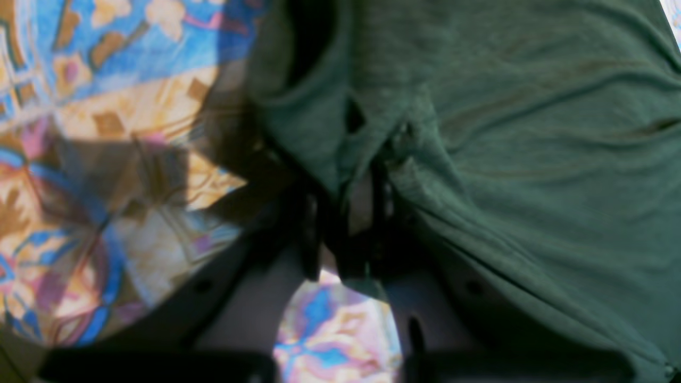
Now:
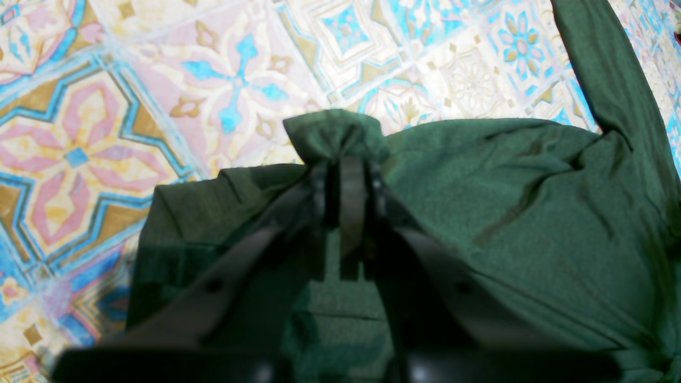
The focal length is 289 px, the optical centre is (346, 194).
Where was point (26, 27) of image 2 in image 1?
out of view
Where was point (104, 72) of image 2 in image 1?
out of view
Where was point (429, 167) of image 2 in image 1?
[669, 88]
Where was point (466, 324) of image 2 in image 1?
on the gripper
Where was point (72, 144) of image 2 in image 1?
out of view
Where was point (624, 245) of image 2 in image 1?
out of view
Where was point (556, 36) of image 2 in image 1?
out of view
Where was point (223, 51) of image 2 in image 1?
out of view
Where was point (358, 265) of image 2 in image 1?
on the gripper
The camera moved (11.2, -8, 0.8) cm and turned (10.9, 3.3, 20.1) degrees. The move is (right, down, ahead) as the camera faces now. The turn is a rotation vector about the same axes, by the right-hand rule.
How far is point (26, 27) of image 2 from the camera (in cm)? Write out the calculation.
In image 1: out of view, so can't triangulate
Depth by eye: about 14.0 cm
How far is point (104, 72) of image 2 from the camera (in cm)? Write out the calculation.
In image 1: out of view, so can't triangulate
Depth by eye: about 15.0 cm
